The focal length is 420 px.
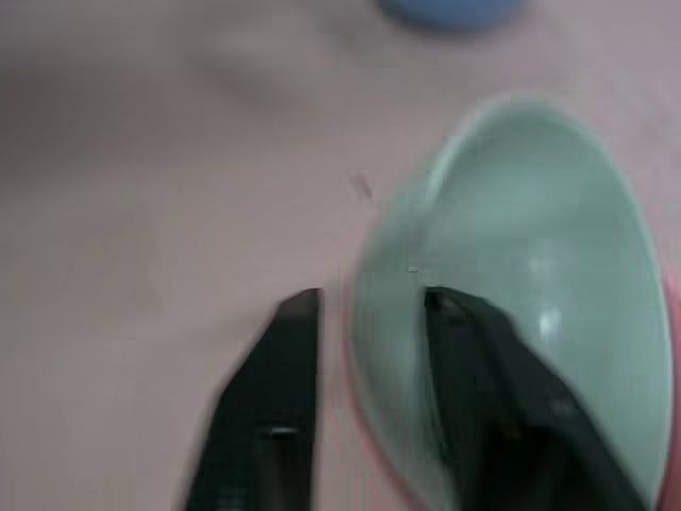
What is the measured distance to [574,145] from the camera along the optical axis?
13.7 cm

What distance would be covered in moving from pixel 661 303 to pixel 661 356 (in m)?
0.02

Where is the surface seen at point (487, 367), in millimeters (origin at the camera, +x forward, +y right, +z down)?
(67, 25, 18)

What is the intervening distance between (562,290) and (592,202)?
0.107 feet

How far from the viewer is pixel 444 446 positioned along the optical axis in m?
0.08

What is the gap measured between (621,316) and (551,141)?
7.2 centimetres

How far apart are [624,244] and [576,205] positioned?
2.6 centimetres

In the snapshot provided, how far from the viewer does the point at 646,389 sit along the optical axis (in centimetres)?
14.1

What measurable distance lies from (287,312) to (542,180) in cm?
9.5

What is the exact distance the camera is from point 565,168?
12.9cm

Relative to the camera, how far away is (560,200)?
0.14 metres

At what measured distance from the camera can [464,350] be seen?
0.07 m

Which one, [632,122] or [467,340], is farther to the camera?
[632,122]

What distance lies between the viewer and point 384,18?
295 millimetres

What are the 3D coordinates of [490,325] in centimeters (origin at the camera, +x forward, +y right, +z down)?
(7.3, 2.7, 1.2)

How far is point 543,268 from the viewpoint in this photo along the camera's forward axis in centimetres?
15.0

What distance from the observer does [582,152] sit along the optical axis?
0.15 metres

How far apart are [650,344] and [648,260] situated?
32mm

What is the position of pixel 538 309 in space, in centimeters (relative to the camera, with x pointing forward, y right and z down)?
(15.4, 7.6, 2.0)
